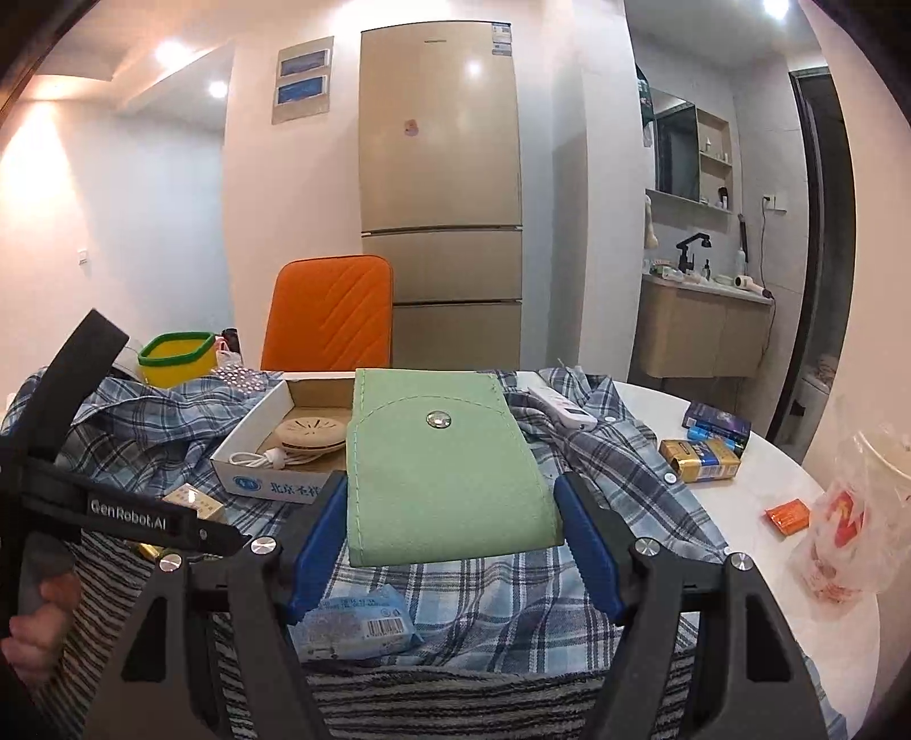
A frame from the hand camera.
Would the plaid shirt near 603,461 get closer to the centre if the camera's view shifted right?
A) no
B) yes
B) yes
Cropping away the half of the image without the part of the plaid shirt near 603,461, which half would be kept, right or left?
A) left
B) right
B) right
